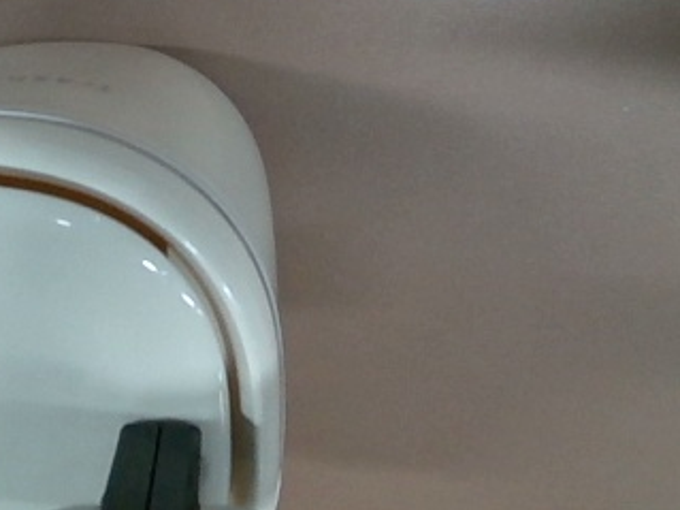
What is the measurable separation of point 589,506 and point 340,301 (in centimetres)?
13.1

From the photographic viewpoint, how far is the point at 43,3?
254mm

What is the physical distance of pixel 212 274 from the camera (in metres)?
0.15

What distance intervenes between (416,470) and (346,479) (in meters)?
0.03

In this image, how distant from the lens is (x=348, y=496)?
0.34 m

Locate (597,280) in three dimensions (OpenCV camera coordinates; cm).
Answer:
(8.9, 0.8, 30.6)

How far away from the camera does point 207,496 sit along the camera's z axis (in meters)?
0.13

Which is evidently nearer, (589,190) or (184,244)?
(184,244)

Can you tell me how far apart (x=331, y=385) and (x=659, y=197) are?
133mm

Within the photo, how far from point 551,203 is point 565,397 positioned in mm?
78

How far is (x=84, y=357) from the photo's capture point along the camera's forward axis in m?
0.15

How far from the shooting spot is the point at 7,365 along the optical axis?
0.485 feet

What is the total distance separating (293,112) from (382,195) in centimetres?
4.3

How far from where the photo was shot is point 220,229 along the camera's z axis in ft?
0.50

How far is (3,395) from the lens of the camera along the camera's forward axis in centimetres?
15.1

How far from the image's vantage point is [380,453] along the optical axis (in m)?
0.33

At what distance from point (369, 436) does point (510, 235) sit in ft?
0.31

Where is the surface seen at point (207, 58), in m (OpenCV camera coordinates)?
(-0.044, -0.065, 0.266)

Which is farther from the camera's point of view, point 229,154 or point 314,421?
point 314,421

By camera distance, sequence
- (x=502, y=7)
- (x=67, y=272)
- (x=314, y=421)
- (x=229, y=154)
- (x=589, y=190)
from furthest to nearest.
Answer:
(x=314, y=421)
(x=589, y=190)
(x=502, y=7)
(x=229, y=154)
(x=67, y=272)

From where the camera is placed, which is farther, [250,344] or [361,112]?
[361,112]

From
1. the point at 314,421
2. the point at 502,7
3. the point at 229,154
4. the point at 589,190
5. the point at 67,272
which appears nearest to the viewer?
the point at 67,272

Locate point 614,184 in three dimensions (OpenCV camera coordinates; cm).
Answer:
(9.2, -2.5, 29.2)
